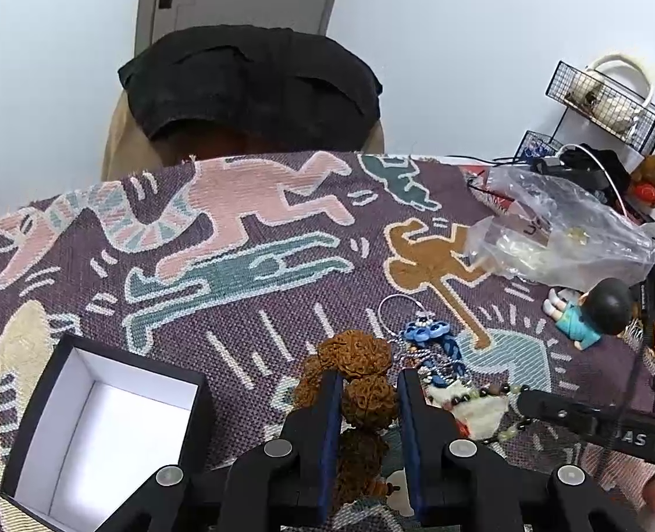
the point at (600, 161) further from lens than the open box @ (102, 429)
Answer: Yes
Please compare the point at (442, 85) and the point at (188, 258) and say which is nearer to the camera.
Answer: The point at (188, 258)
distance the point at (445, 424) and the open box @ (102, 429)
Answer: 22 centimeters
